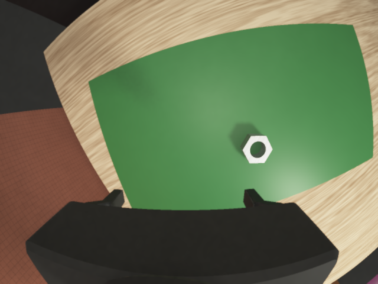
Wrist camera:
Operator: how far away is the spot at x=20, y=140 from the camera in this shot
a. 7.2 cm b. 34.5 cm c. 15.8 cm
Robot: b.
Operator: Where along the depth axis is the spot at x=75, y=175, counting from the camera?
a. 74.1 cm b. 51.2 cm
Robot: b.
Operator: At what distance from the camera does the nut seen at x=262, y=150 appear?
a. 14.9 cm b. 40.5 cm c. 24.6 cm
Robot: c.
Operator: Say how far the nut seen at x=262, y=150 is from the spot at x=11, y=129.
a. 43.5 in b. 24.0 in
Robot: b.
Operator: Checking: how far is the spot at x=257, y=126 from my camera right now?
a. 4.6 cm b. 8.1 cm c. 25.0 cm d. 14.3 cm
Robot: c.
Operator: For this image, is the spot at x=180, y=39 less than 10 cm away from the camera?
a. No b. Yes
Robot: a.
